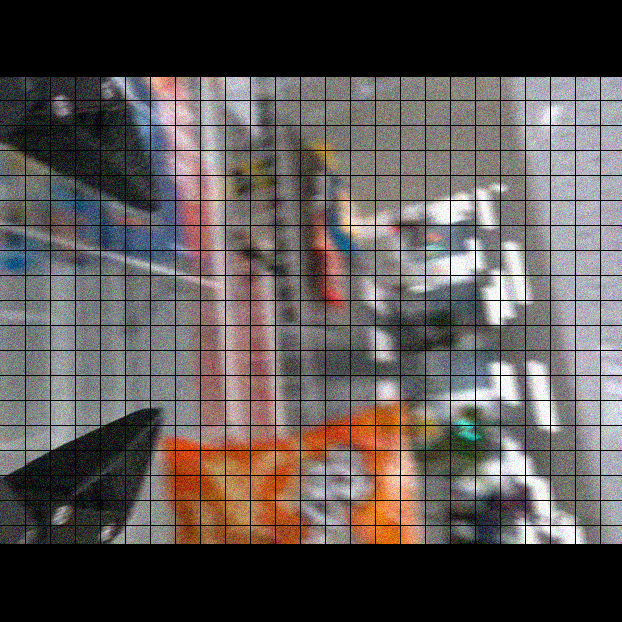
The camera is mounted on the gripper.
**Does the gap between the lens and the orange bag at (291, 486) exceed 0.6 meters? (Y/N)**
N

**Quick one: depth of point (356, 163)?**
1.85 meters

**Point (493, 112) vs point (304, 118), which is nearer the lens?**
Point (493, 112)

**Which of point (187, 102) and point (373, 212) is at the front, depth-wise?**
Point (187, 102)

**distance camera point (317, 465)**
0.33 meters

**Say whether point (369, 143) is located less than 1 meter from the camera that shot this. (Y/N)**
N

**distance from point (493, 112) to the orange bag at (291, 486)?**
1.74 meters

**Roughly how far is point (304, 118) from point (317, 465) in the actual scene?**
1.82 meters

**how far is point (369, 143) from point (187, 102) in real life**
1.41 meters

